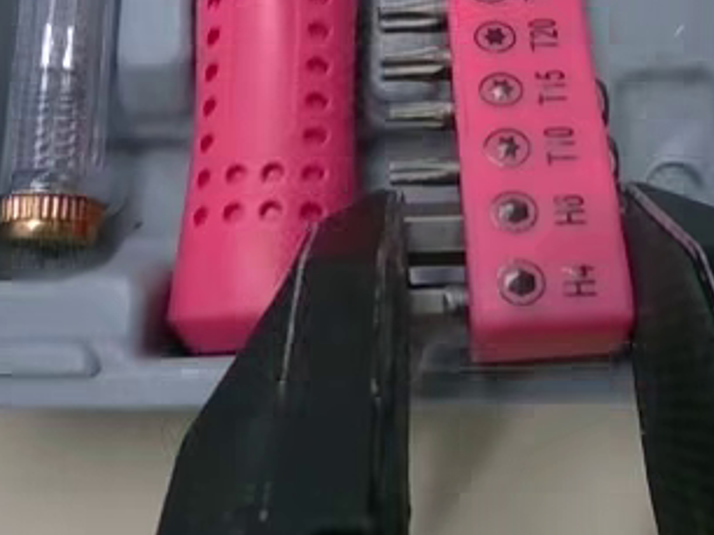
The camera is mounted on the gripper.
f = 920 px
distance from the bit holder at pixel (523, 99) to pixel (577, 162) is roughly 1.0cm
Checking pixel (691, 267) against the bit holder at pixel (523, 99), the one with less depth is pixel (691, 267).
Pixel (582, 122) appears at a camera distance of 9.7cm.
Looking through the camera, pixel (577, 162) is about 9.5cm away.
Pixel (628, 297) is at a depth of 8.9cm.
